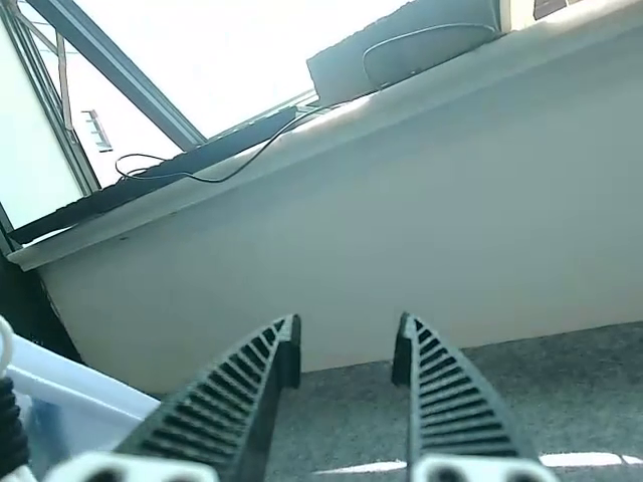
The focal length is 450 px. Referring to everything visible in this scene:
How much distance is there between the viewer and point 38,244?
23.84 inches

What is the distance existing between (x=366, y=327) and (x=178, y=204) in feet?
0.809

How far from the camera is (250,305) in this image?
546mm

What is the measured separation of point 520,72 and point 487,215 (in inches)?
4.82

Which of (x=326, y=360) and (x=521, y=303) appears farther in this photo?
(x=326, y=360)

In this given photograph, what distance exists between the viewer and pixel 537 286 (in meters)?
0.417

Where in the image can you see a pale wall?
[452, 231]

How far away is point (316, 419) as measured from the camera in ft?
1.434

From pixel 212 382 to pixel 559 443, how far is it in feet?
0.941

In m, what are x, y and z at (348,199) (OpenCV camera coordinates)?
(0.014, -0.043, 0.454)

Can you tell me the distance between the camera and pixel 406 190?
430 mm

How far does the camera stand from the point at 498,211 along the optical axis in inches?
16.05

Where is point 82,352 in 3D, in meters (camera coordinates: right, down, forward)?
(-0.385, 0.170, 0.696)

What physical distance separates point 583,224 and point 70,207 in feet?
1.815

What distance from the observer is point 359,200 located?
450 millimetres

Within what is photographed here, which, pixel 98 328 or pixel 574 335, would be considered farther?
pixel 98 328

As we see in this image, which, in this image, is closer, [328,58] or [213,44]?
[328,58]

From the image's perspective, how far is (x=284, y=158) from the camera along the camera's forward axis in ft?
1.419
